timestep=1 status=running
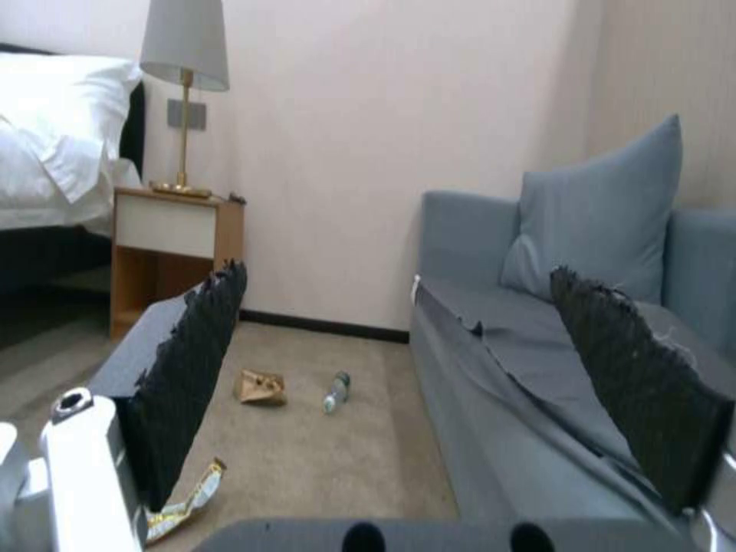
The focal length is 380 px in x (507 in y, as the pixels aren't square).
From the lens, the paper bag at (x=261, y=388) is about 1.13 m away.
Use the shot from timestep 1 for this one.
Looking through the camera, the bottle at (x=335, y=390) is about 1.20 m away.
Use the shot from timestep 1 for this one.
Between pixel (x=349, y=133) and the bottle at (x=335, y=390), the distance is 0.97 m.
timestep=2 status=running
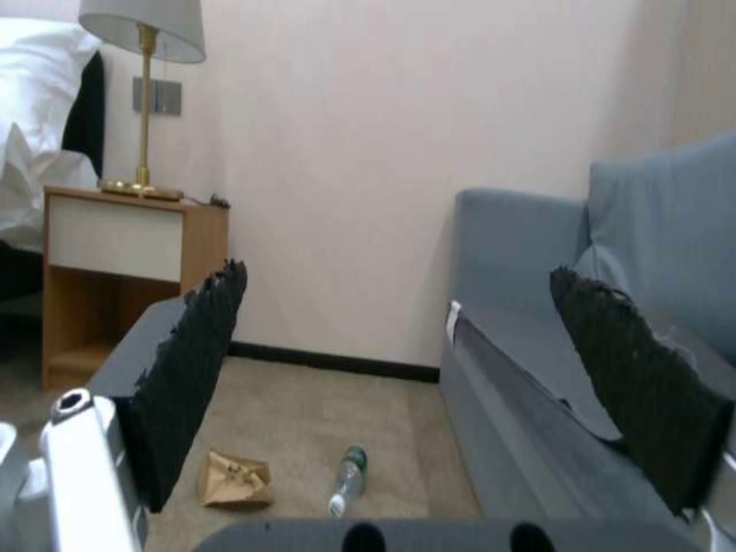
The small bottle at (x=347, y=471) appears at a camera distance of 0.83 m.
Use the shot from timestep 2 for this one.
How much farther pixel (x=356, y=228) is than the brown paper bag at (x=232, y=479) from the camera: 0.66 m.
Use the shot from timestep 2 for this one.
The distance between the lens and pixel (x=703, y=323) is 0.83 m.
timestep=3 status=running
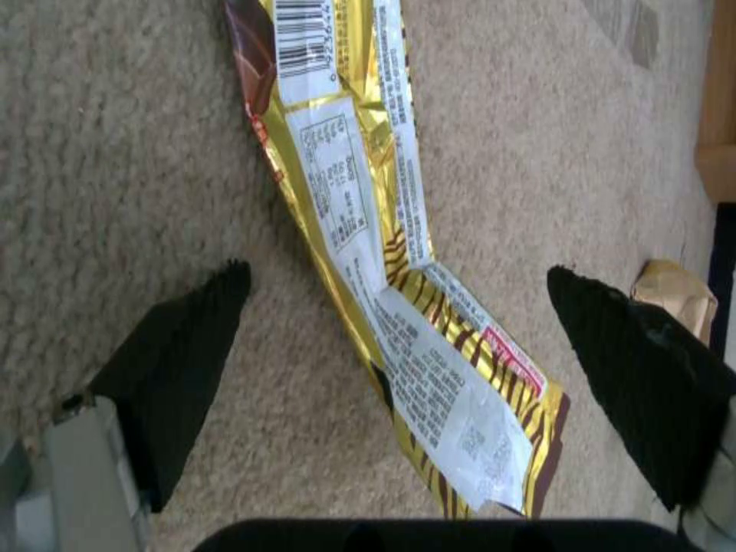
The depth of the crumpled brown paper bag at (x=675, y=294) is 0.42 m.
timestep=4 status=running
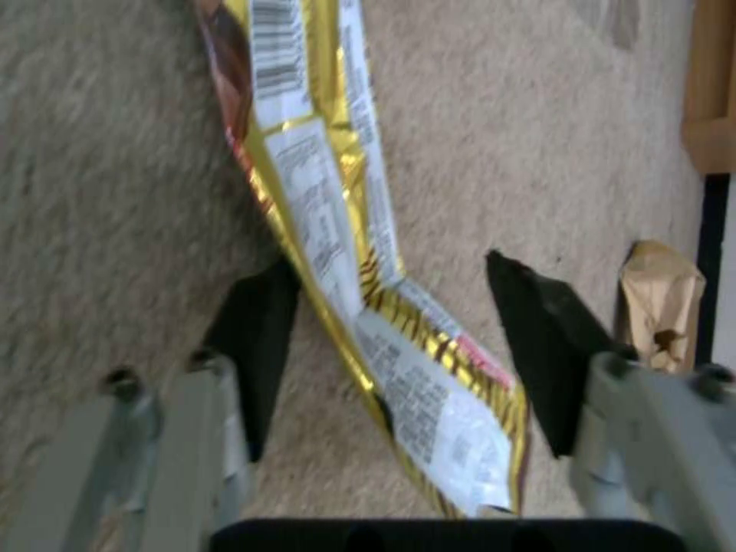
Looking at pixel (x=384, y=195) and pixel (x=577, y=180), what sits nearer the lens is pixel (x=384, y=195).
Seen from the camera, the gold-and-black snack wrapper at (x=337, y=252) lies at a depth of 0.13 m.
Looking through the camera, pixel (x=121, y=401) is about 0.07 m away.
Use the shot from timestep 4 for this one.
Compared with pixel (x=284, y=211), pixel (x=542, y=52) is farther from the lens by 0.14 m.
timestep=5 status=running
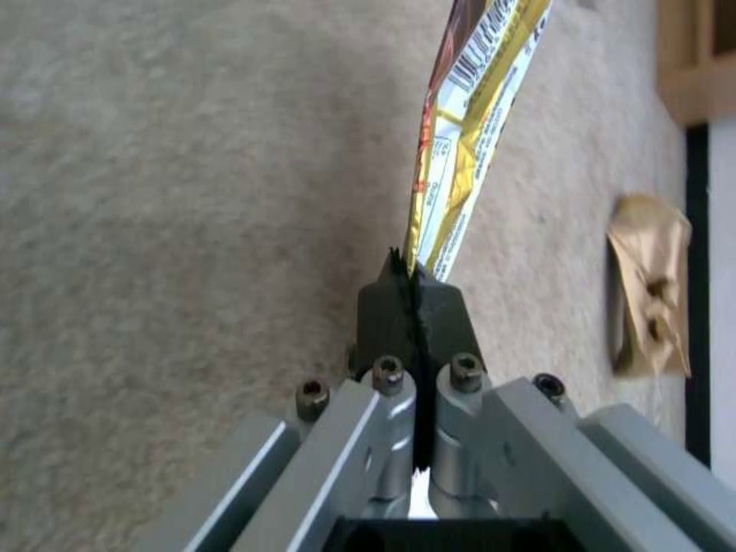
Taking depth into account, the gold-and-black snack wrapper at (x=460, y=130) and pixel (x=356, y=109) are 0.05 m apart.
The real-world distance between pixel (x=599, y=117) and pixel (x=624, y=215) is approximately 0.09 m.
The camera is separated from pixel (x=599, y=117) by 0.41 m.
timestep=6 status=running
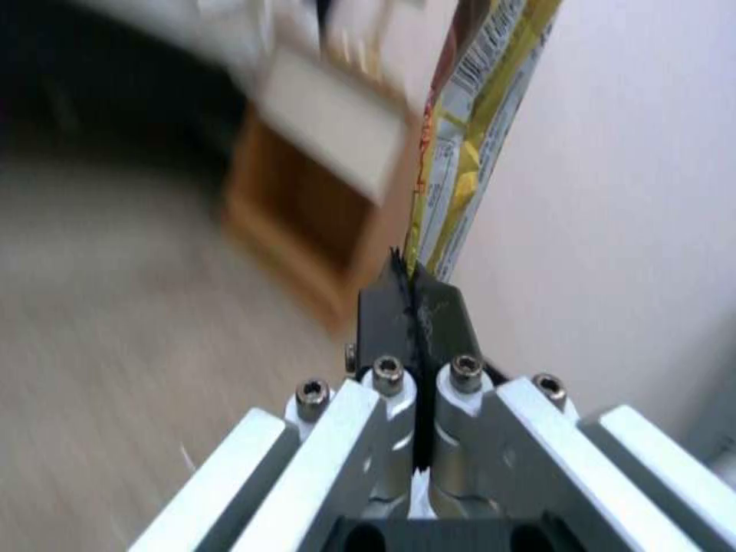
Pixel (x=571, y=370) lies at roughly 1.06 m from the camera.
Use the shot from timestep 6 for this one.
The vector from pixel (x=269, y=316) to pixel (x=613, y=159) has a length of 0.94 m.
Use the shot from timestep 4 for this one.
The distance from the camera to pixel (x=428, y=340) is 0.14 m.
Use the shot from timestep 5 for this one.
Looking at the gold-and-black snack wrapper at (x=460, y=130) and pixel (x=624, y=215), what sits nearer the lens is the gold-and-black snack wrapper at (x=460, y=130).
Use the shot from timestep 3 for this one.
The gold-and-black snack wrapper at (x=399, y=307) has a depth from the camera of 0.14 m.
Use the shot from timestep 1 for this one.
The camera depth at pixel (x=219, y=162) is 1.75 m.
